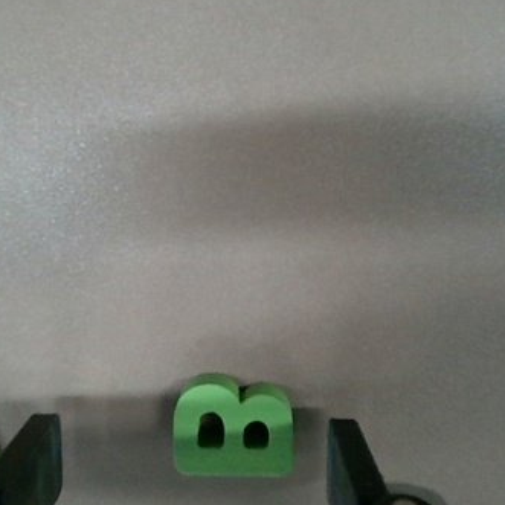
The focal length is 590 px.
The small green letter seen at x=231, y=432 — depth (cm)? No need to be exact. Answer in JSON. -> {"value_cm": 15}
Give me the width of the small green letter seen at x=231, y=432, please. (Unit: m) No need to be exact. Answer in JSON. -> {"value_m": 0.03}
